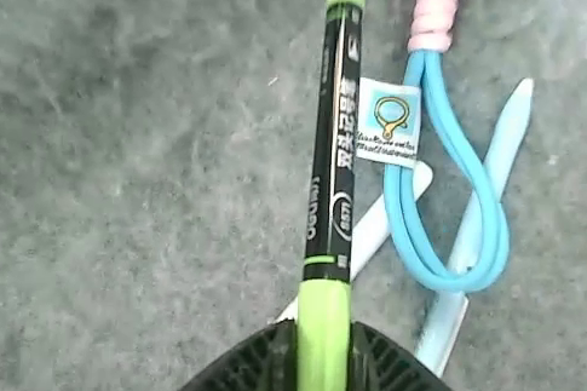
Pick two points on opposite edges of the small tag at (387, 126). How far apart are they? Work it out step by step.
True size ≈ 2.7 cm
Edges: (384, 162), (392, 84)
Size in pixels = √((392 - 384)² + (162 - 84)²) = 78 px
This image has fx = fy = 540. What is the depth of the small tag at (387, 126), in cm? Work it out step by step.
Depth = focal length · true size / size in pixels = 540 · 2.7 / 78 = 18.7 cm
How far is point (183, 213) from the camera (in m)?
0.201
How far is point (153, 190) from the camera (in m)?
0.198
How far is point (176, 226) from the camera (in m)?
0.202
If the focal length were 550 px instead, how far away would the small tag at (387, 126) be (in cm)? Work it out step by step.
Depth = focal length · true size / size in pixels = 550 · 2.7 / 78 = 19.0 cm
